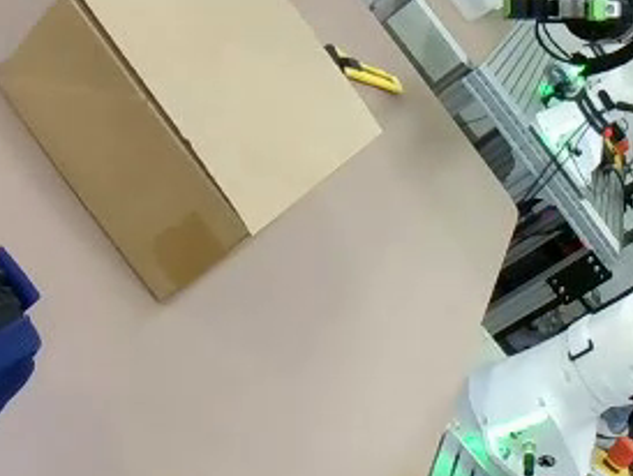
From the lens, the point at (252, 144) is about 20.1 inches away.
The depth of the point at (587, 276) is 80.6 inches.
Out of the point at (331, 380) and the point at (447, 283), the one further from the camera is the point at (447, 283).
In this photo, of the point at (269, 109) and the point at (426, 336), the more distant one is the point at (426, 336).
The z-distance from the camera to the point at (65, 142) is 19.8 inches.
The point at (587, 276) and the point at (252, 144) sit about 67.2 inches from each other.
